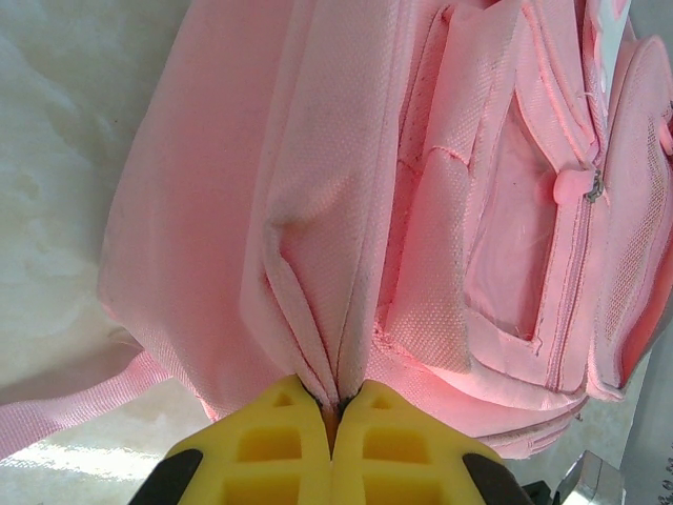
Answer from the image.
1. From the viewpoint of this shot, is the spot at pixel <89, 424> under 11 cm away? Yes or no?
no
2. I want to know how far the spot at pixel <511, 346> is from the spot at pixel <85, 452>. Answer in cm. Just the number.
19.2
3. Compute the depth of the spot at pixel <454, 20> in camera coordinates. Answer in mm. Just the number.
126
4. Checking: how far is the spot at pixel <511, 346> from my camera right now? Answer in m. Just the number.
0.158
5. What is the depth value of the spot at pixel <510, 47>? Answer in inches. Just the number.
4.7
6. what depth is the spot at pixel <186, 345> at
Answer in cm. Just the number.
13.4
